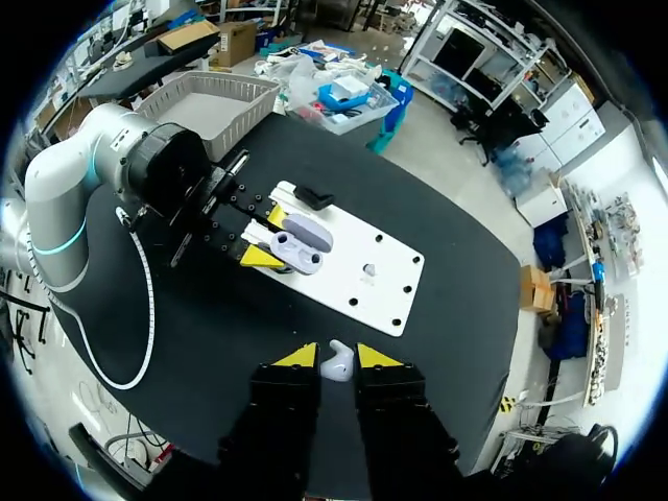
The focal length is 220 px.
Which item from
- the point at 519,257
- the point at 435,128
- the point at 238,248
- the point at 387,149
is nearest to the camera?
the point at 238,248

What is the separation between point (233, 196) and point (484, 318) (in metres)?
0.518

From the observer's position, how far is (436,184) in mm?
1633

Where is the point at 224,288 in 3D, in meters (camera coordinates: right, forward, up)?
(-0.170, 0.297, -0.040)

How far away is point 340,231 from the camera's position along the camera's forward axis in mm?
365

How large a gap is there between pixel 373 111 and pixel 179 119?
59.0cm

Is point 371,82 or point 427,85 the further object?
point 427,85

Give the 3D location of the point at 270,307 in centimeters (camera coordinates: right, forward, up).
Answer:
(-9.9, 30.8, -6.6)

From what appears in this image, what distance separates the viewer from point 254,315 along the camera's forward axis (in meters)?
0.298

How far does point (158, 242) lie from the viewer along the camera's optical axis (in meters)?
0.282

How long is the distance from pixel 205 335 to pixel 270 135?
0.411 m

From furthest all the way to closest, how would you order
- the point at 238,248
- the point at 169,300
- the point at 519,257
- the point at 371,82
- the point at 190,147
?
the point at 519,257, the point at 371,82, the point at 169,300, the point at 238,248, the point at 190,147

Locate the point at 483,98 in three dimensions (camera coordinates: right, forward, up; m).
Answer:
(1.647, 1.560, 1.859)

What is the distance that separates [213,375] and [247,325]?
98 mm

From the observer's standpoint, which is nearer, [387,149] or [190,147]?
[190,147]

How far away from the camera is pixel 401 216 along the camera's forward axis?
41.9 centimetres

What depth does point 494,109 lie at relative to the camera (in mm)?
1701

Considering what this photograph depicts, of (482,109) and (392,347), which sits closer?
(392,347)

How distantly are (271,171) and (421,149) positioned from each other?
1831mm

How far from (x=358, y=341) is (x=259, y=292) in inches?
6.62

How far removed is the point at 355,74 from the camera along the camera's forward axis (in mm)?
708

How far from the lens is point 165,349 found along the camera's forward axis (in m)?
0.241

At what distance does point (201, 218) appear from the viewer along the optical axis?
17.1 centimetres
